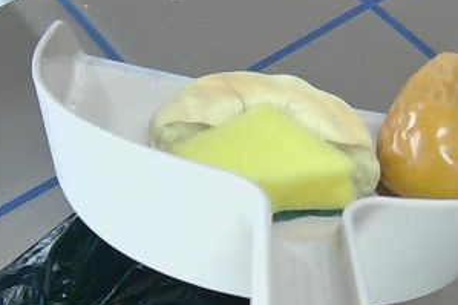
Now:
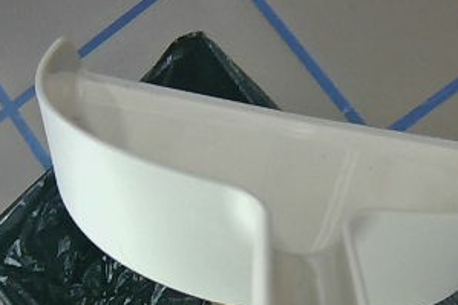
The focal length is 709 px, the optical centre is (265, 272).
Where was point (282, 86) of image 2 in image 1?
hidden
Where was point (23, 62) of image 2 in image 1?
out of view
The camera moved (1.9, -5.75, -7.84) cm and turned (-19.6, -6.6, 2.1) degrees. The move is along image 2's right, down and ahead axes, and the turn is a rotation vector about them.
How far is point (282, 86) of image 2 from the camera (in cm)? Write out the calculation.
In image 1: hidden, so can't triangulate
Estimated depth ≈ 62.4 cm
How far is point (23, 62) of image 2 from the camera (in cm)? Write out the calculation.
In image 1: out of view, so can't triangulate
Estimated depth ≈ 66.2 cm
